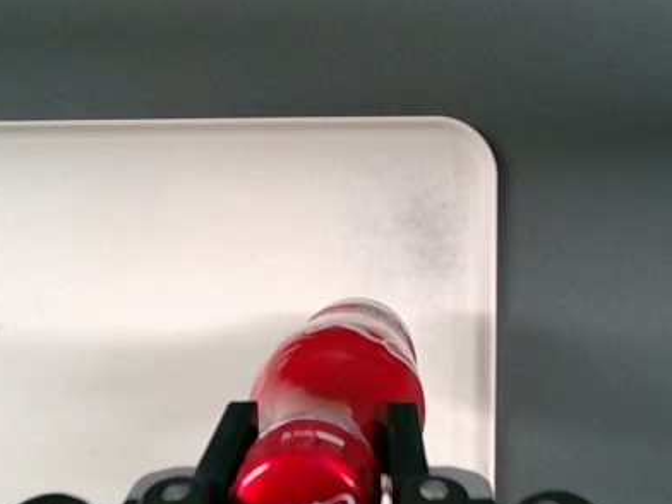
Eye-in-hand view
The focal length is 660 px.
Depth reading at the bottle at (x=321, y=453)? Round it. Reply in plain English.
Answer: 12 cm from the camera.
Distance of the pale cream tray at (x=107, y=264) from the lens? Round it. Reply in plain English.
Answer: I'd estimate 40 cm.
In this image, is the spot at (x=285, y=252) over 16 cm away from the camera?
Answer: yes
